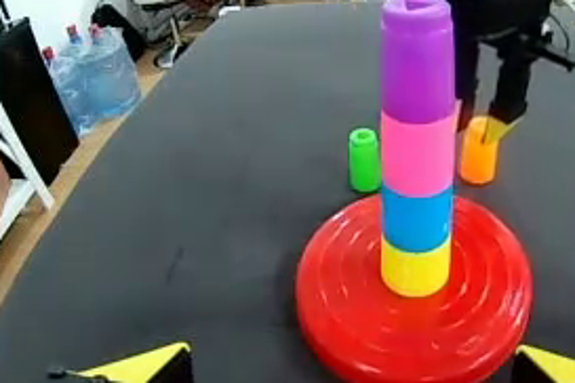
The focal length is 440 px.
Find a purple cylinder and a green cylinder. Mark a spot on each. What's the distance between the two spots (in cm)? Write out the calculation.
Purple cylinder: pixel (418, 22), depth ≈ 17.8 cm
Green cylinder: pixel (365, 158), depth ≈ 38.2 cm
Gap across the image ≈ 4.7 cm
Depth gap = 38.2 - 17.8 = 20.4 cm
Total distance = √(gap across the image² + depth gap²) = √(4.7² + 20.4²) = 20.9 cm
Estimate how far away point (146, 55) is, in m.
2.451
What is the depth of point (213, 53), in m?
0.676
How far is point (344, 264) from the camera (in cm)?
31.1
